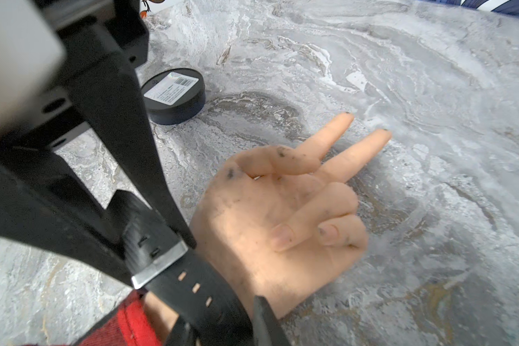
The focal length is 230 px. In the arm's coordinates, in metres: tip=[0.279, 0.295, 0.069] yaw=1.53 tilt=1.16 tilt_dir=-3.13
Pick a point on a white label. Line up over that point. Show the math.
White label: at (174, 95)
Going straight down, the gripper lands at: (229, 309)
Error right in the image ~ -0.070 m
Error up in the image ~ 0.212 m
Image right, in the arm's axes = (cos(yaw), sin(yaw)) = (cos(1.53), sin(1.53)) = (0.041, 0.999)
Image up, in the arm's axes = (-sin(yaw), cos(yaw)) = (-0.999, 0.041)
Move = error right * image right + error up * image up = -0.070 * (0.041, 0.999) + 0.212 * (-0.999, 0.041) = (-0.215, -0.061) m
Goal = tip + move = (0.279, 0.295) + (-0.215, -0.061) = (0.064, 0.234) m
Length of the move = sqrt((-0.215)**2 + (-0.061)**2) = 0.223 m
Lined up before the move (within 0.02 m)? 0.223 >= 0.02, so no
